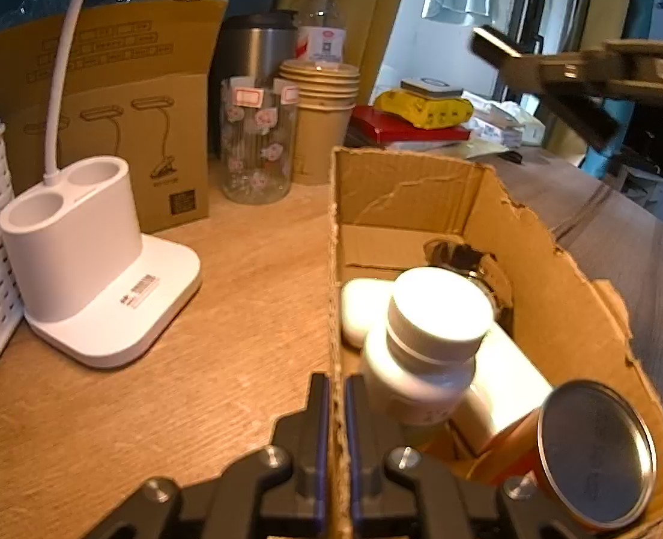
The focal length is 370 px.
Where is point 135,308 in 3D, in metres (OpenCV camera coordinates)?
(-0.109, 0.020, 0.183)

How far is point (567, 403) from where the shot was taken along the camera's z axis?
9.8 cm

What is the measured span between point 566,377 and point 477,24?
1.950 meters

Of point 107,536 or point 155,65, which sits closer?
point 107,536

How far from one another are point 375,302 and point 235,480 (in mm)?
137

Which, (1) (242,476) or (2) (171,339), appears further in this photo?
(2) (171,339)

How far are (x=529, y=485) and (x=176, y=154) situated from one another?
0.901 ft

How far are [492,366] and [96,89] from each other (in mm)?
275

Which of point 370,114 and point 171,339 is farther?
point 370,114

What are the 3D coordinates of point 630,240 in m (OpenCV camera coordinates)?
(0.411, -0.049, 0.383)

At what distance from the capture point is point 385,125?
43.8 cm

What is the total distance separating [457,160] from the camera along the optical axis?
266mm

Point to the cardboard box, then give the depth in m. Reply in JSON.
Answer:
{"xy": [565, 291], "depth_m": 0.166}

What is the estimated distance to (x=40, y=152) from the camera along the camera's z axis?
0.573 ft

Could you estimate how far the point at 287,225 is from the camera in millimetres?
294

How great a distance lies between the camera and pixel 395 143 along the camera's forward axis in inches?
17.47

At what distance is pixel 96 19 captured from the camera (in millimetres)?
140

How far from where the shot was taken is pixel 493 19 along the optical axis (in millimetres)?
1377
